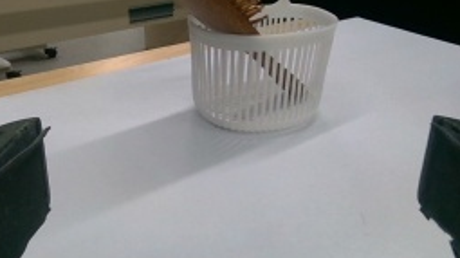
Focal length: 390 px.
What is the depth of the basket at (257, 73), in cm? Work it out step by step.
Real span ≈ 12.6 cm
Edge pixels: (189, 31), (327, 61)
Span in pixels = √((327 − 189)² + (61 − 31)²) = 141 px
Distance from the camera = focal length × real span / span in pixels = 390 × 12.6 / 141 = 34.9 cm
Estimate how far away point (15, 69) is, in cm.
201.5
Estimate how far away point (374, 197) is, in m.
0.283
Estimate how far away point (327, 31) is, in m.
0.333
